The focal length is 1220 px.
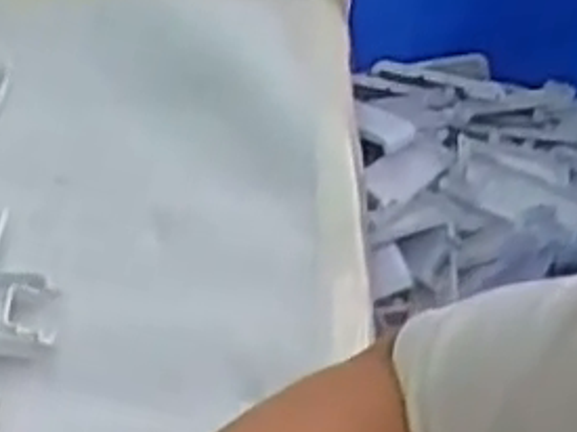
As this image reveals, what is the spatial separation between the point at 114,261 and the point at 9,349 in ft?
0.234

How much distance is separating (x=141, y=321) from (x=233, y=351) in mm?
42

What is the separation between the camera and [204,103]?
0.615 m

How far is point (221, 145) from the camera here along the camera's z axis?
59.6cm

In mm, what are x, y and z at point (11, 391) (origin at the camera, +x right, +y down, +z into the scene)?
(-109, 69, 469)

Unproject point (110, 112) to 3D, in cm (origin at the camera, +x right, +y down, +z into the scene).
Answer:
(-8.7, -5.1, 59.7)

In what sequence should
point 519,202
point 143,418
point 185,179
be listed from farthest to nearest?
point 519,202 → point 185,179 → point 143,418

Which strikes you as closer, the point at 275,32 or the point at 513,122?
the point at 275,32

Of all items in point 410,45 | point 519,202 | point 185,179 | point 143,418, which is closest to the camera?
point 143,418

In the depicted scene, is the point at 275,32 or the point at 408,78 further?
the point at 408,78

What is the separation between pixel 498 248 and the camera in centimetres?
82.7

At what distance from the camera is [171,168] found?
57.7 cm

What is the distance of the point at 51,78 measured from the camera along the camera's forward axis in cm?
60.2

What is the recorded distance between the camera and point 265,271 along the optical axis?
0.548 meters

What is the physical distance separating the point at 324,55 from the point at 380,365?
0.288m

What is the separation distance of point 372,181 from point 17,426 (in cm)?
43.7

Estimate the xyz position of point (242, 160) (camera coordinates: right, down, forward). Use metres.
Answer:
(-0.022, -0.027, 0.592)

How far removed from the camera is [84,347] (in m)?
0.499

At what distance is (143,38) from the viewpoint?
2.068ft

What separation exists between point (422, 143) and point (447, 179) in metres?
0.032

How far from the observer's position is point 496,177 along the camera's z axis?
2.855ft

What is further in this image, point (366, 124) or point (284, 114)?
point (366, 124)

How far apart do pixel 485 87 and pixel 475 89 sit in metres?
0.010
